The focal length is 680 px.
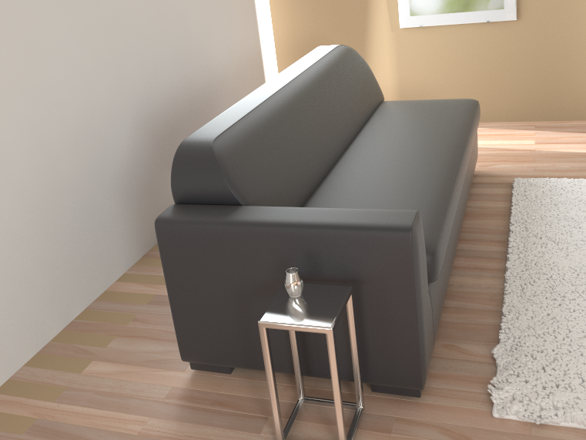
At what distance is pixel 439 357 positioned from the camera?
255 centimetres

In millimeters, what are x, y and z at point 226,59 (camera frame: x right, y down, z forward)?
(-447, -1080, 4487)

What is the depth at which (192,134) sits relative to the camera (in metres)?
2.59

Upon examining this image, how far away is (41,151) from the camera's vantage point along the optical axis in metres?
2.84

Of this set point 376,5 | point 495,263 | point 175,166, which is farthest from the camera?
point 376,5

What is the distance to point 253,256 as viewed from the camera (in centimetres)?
228

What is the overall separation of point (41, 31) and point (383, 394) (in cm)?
199

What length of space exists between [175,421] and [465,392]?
0.99 m

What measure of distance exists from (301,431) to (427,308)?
58 centimetres

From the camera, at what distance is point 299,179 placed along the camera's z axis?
2786mm

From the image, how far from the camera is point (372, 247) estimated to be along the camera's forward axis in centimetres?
213

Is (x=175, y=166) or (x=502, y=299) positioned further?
(x=502, y=299)

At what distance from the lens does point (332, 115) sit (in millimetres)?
3328

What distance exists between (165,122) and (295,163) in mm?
1254

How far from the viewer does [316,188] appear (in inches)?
115

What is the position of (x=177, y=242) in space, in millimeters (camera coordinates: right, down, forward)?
(-401, 76, 2363)

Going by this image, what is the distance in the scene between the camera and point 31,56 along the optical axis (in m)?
2.74

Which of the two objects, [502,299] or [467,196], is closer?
[502,299]

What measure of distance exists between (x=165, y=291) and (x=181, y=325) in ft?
2.47

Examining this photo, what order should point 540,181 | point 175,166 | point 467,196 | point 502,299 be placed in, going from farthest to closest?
point 540,181 > point 467,196 > point 502,299 > point 175,166

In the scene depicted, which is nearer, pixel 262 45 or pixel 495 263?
pixel 495 263

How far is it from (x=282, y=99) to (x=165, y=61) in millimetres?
1032

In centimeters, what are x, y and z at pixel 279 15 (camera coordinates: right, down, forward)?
(-11, -160, 518)
